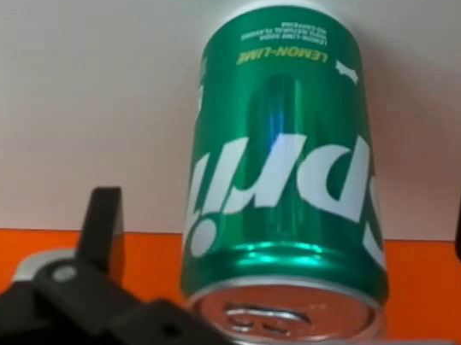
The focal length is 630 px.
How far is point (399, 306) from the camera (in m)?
0.310
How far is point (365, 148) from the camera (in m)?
0.188
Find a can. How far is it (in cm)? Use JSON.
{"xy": [283, 283], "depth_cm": 15.1}
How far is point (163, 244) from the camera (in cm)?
35.3
